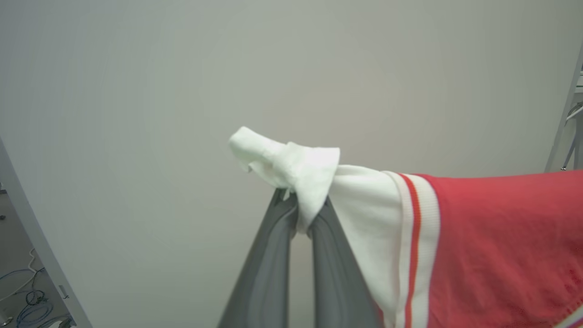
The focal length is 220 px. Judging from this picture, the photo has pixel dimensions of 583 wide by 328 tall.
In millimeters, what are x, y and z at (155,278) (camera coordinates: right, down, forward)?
(-278, 250, 445)

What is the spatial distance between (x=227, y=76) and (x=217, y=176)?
181 mm

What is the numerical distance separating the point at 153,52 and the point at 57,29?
157mm

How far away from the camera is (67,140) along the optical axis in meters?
0.36

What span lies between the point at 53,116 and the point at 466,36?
2.451ft

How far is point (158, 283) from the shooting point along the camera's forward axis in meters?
0.45

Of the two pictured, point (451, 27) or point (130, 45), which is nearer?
point (130, 45)

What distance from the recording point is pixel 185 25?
1.151 ft

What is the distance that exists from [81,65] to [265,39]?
30.1cm

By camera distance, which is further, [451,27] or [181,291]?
[181,291]

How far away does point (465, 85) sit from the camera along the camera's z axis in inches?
16.43

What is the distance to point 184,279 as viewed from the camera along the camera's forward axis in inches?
17.96

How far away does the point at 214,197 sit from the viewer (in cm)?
42.3

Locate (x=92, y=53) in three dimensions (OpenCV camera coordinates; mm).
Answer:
(-318, -165, 342)

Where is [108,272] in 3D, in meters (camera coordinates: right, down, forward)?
(-0.368, 0.234, 0.430)

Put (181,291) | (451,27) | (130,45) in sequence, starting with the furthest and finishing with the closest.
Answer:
(181,291)
(451,27)
(130,45)

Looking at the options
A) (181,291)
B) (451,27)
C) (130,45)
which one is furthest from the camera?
(181,291)

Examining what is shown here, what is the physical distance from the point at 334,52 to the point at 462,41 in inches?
9.71

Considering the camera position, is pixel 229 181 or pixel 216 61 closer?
pixel 216 61

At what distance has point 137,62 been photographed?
13.89 inches

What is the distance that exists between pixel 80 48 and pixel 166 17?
0.15 metres

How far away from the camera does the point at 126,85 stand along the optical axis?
357 mm

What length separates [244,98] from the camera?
0.39m
